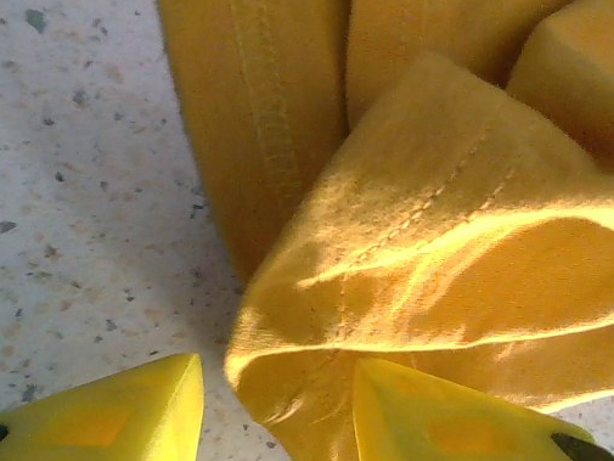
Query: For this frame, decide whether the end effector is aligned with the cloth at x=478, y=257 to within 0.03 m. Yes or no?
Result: No
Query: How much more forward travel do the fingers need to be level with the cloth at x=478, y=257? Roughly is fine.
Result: 2 cm
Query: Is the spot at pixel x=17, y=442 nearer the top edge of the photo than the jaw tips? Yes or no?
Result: No
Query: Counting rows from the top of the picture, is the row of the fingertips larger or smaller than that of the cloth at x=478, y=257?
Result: Larger
